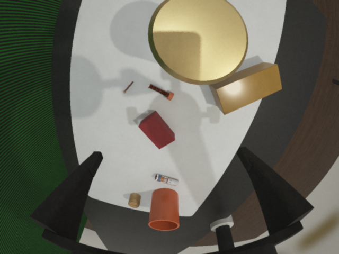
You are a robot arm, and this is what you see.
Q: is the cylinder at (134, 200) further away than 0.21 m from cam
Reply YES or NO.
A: YES
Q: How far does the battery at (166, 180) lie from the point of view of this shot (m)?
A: around 0.281 m
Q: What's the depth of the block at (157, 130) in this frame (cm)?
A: around 21.4 cm
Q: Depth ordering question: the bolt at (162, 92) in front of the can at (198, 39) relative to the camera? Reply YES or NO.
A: NO
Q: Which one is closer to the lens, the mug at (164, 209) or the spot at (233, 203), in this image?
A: the mug at (164, 209)
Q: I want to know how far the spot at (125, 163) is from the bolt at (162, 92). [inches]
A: around 6.6 in
